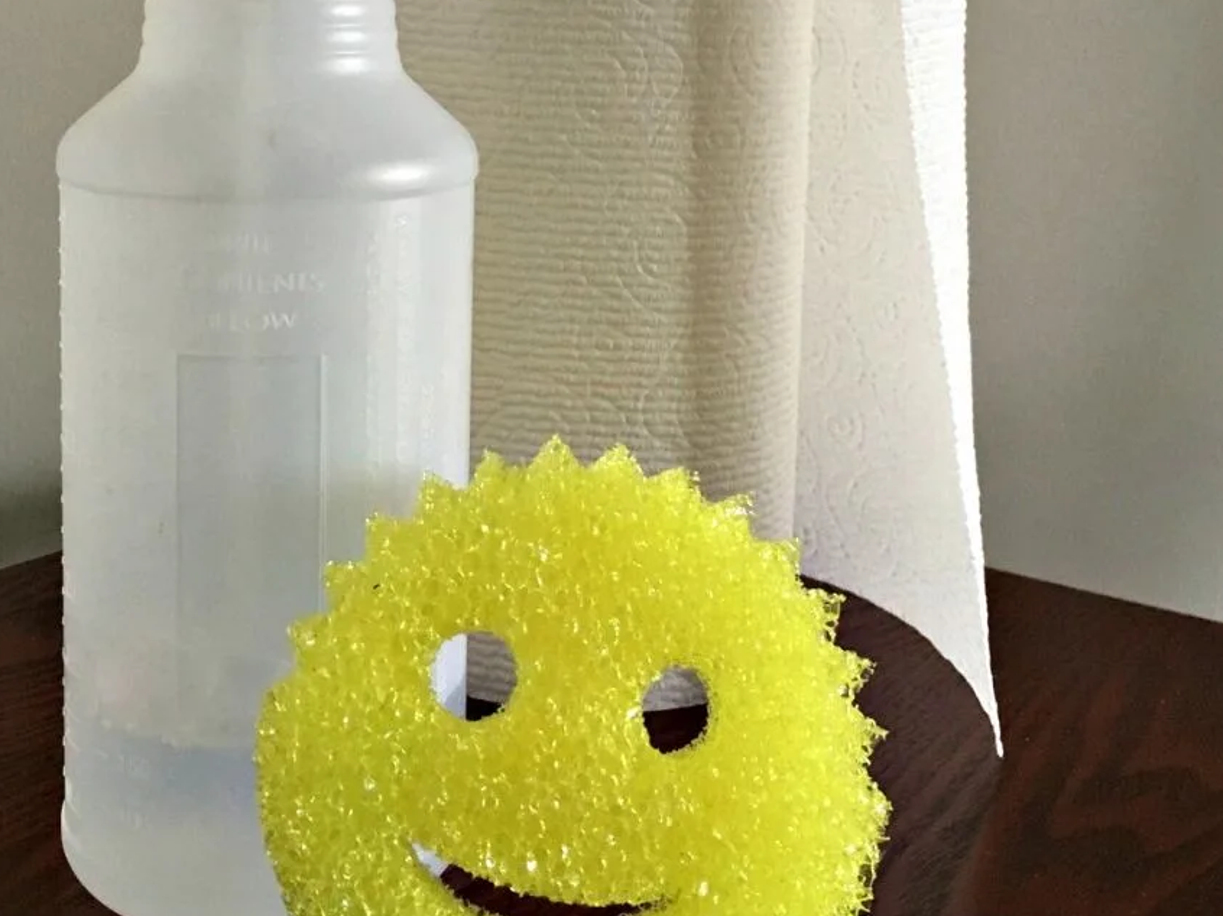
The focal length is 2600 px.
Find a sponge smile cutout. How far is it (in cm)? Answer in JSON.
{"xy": [529, 905], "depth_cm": 47.0}
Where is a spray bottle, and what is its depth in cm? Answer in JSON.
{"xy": [265, 142], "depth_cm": 44.9}
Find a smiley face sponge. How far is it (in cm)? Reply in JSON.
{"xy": [570, 780], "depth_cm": 41.5}
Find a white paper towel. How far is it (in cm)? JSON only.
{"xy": [711, 48], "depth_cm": 53.5}
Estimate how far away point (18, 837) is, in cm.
49.4
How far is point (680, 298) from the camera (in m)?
0.54
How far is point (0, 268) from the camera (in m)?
0.69
